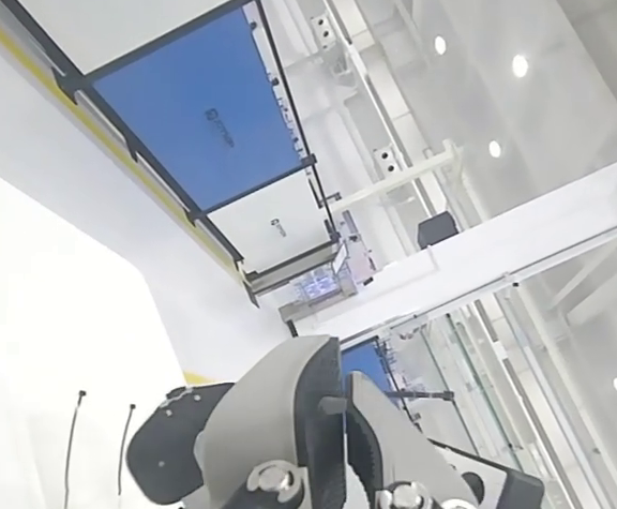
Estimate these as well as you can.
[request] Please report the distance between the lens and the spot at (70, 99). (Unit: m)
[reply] 2.29 meters.
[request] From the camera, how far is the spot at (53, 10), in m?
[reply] 2.06 meters.
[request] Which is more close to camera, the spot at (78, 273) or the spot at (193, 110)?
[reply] The spot at (78, 273).
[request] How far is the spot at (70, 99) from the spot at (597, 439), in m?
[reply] 4.90 meters.
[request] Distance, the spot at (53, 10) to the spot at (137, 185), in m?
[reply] 0.76 meters.
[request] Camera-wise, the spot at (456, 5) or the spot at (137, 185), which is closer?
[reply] The spot at (137, 185).
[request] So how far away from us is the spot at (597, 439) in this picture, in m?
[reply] 4.27 meters.
